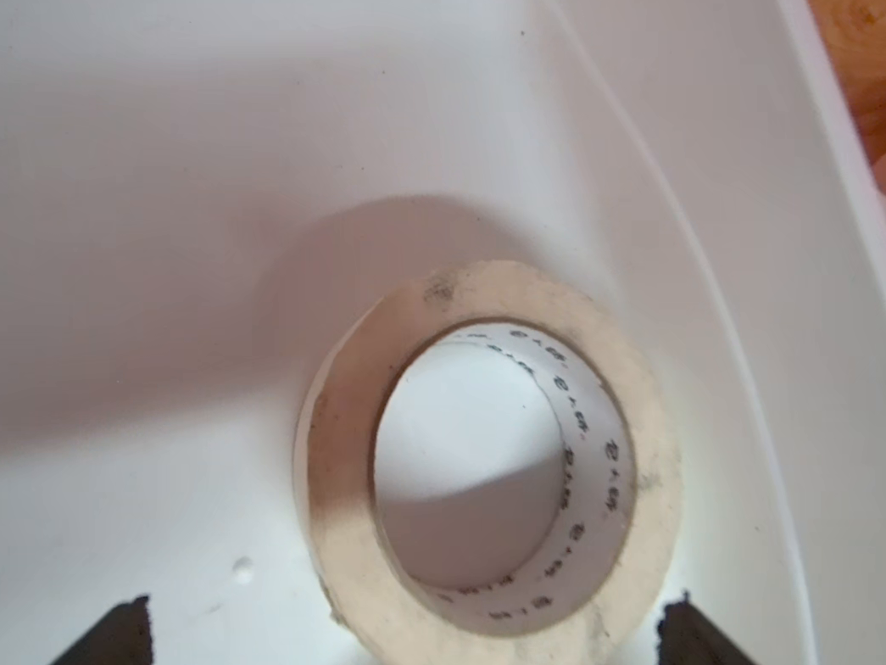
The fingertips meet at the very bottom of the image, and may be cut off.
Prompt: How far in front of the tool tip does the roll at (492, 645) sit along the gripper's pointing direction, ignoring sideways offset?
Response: 3.4 cm forward.

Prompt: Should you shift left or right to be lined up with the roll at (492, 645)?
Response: Right, judging by the image.

